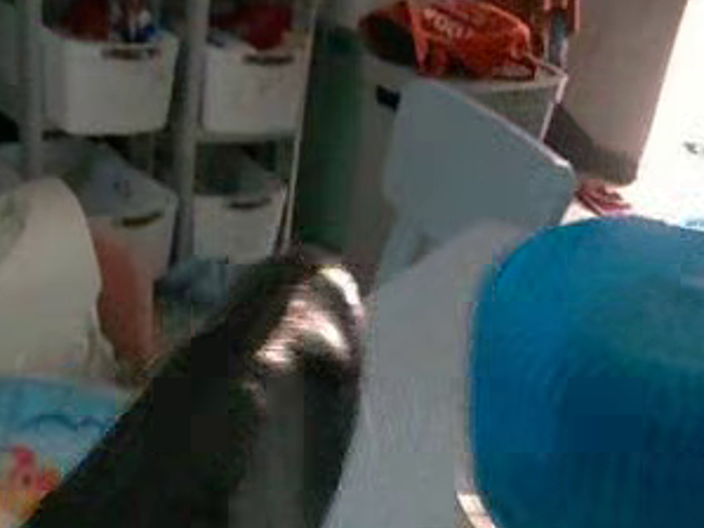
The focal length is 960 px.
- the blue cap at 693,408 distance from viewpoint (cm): 7.4
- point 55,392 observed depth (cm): 96.0
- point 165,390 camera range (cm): 7.1
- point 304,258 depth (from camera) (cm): 8.4
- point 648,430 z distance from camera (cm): 7.5
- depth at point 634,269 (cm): 8.0
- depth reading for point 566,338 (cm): 8.0
